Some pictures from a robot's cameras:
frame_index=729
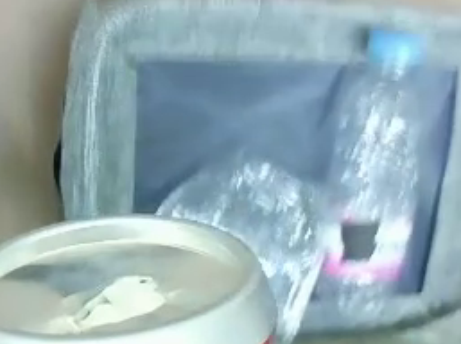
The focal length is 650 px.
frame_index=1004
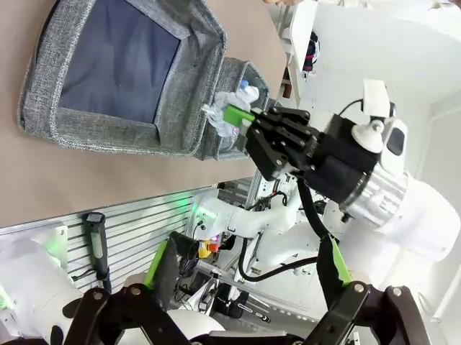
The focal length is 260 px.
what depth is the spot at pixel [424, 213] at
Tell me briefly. Its depth is about 25.1 cm.
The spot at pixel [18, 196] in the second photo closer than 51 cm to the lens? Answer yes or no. Yes
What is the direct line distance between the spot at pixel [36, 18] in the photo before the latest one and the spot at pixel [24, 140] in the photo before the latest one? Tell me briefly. Somewhere around 6.9 cm.
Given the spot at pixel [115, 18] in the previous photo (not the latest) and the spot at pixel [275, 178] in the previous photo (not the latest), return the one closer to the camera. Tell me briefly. Going with the spot at pixel [115, 18] in the previous photo (not the latest).
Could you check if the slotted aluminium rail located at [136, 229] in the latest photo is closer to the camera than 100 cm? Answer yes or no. Yes
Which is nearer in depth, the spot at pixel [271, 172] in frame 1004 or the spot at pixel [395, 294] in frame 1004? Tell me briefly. The spot at pixel [395, 294] in frame 1004 is closest.
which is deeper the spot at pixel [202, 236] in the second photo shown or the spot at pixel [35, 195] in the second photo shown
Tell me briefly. That's the spot at pixel [202, 236] in the second photo shown.
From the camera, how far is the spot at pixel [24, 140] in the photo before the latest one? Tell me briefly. Around 35.1 cm.
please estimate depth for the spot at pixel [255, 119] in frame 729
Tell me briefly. Somewhere near 37.9 cm.
